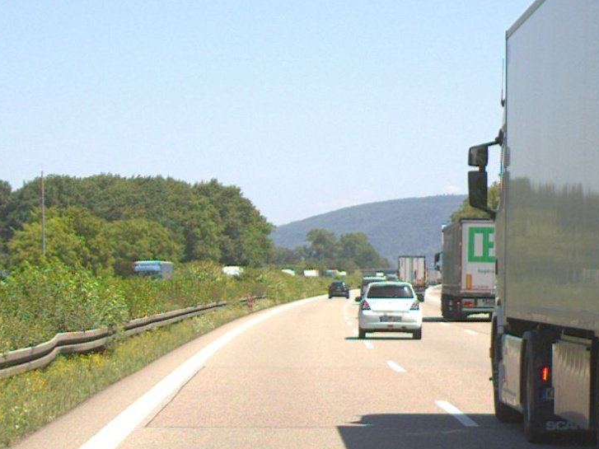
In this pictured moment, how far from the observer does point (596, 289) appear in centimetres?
2229

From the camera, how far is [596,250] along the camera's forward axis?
73.8 feet

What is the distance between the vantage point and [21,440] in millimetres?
25082

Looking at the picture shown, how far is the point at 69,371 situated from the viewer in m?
36.5

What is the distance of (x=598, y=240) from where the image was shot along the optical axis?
22182mm

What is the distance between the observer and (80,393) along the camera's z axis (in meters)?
33.9
